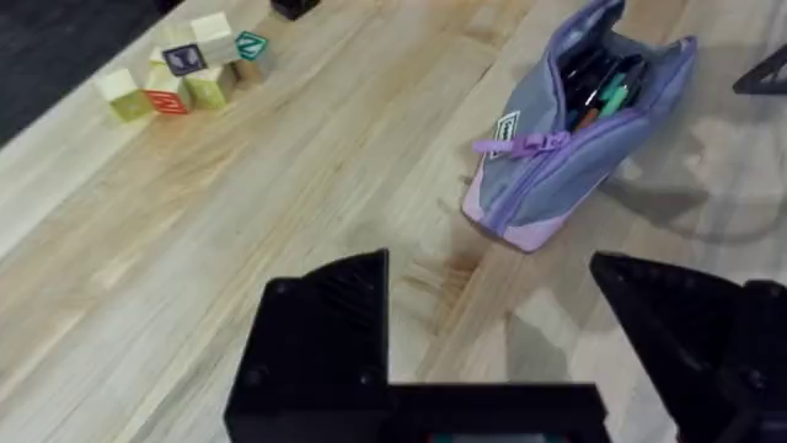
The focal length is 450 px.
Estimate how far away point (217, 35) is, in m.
0.377
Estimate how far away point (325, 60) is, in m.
0.445
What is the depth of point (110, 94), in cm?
38.7
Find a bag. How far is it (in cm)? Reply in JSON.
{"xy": [540, 172], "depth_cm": 30.5}
